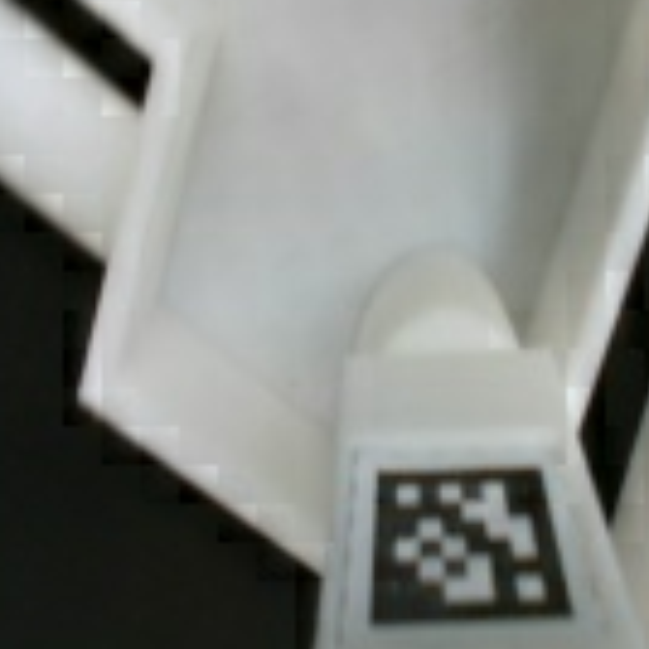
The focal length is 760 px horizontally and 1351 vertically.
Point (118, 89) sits 6 in from the camera.
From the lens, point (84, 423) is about 6 in away.
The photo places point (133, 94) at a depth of 6 in.
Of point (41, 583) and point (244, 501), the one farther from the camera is point (41, 583).
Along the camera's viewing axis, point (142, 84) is 6 in out.
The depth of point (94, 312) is 6 in.
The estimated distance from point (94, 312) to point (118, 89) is 1 in.
